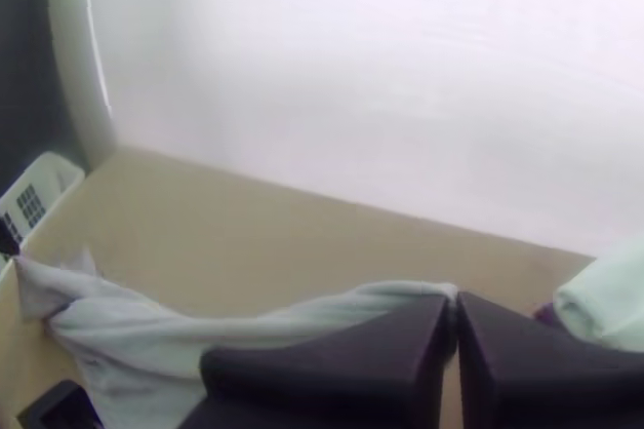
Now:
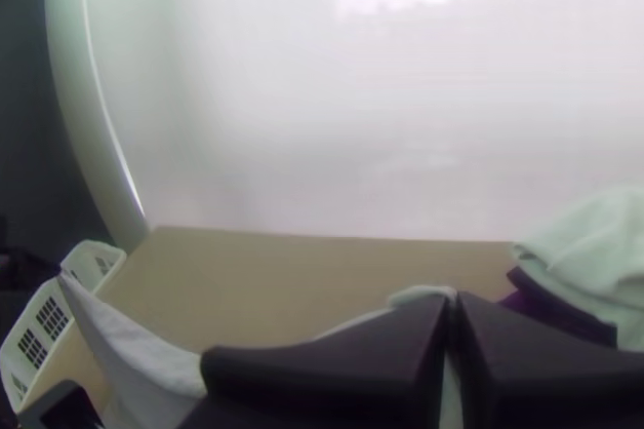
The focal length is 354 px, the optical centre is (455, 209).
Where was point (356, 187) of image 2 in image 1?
[346, 139]
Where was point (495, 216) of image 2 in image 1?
[497, 202]
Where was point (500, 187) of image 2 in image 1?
[511, 173]
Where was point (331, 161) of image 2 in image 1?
[324, 106]
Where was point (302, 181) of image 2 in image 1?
[286, 121]
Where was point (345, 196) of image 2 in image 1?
[331, 147]
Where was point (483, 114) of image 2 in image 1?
[513, 89]
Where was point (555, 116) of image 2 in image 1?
[591, 111]
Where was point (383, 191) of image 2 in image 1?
[376, 150]
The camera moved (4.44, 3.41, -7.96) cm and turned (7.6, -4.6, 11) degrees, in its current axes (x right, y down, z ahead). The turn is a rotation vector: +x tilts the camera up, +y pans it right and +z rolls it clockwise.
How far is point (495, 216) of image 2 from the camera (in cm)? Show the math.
In image 1: (497, 202)
Lens distortion: small
Corrected for the turn = (497, 202) rotated by (-7.6, 4.6, -11) degrees = (529, 238)
Shift in x = 529 - 495 = 34 px
Pixels from centre = 529 - 455 = 74 px
Depth = (focal length * move right - pixels from centre * move ahead) / shift = (354 * 4.44 - 74 * (-7.96)) / 34 = (1571.76 - (-589.04)) / 34 = 2160.8 / 34 = 63.6 cm
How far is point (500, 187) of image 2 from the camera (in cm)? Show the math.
In image 1: (511, 173)
Lens distortion: small
Corrected for the turn = (511, 173) rotated by (-7.6, 4.6, -11) degrees = (536, 207)
Shift in x = 536 - 500 = 36 px
Pixels from centre = 536 - 455 = 81 px
Depth = (focal length * move right - pixels from centre * move ahead) / shift = (354 * 4.44 - 81 * (-7.96)) / 36 = (1571.76 - (-644.76)) / 36 = 2216.52 / 36 = 61.6 cm
